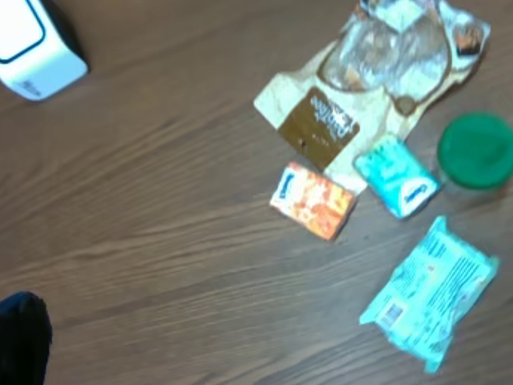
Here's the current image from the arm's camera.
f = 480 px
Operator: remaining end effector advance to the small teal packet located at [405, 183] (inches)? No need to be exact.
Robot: 13 in
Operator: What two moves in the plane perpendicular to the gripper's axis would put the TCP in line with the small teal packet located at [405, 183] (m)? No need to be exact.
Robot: right: 0.10 m, down: 0.15 m
